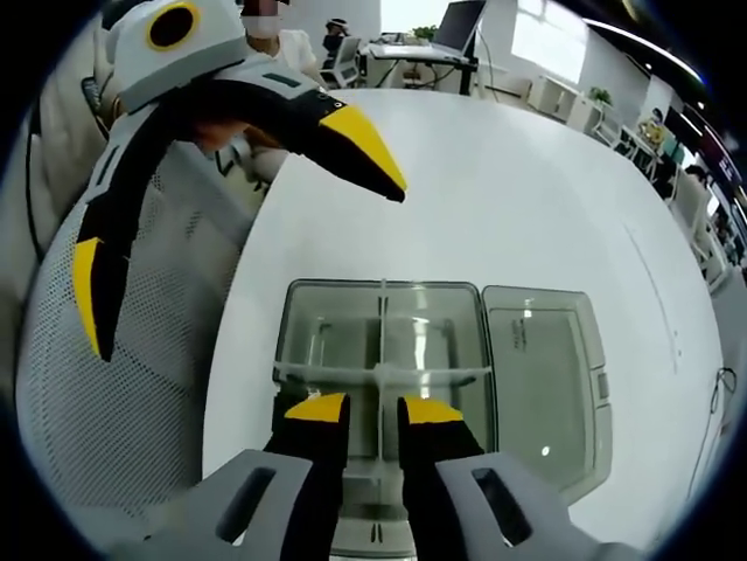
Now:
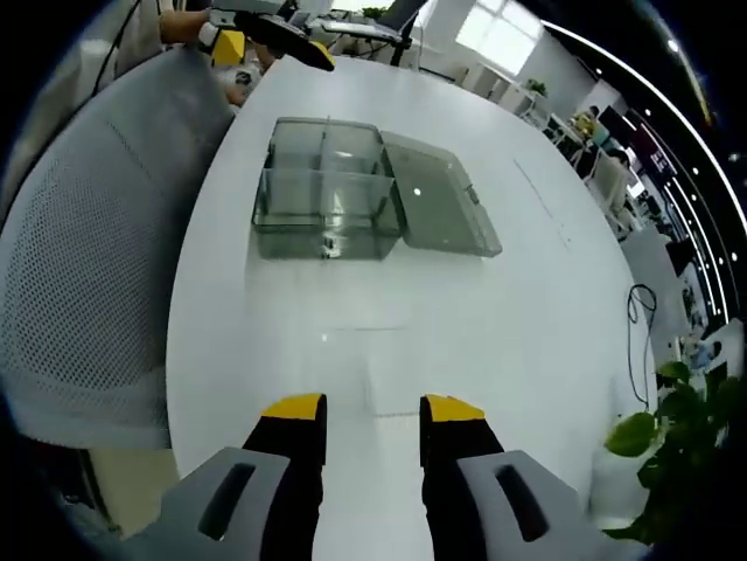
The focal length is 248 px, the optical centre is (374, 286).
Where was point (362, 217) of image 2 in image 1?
hidden
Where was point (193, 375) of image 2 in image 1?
out of view
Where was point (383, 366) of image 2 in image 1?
out of view
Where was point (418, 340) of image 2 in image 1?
out of view
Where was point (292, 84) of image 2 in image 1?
hidden
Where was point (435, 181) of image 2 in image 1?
[559, 374]
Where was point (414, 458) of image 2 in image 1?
out of view
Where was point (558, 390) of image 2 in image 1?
out of view
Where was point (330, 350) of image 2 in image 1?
out of view
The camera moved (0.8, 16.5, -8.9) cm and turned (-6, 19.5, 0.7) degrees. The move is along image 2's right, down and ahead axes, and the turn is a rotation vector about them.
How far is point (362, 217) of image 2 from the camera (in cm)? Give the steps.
Same point in image 1: hidden, so can't triangulate
Estimated depth ≈ 23.4 cm
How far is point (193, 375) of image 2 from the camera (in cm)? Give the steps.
Same point in image 1: out of view, so can't triangulate
Estimated depth ≈ 13.7 cm
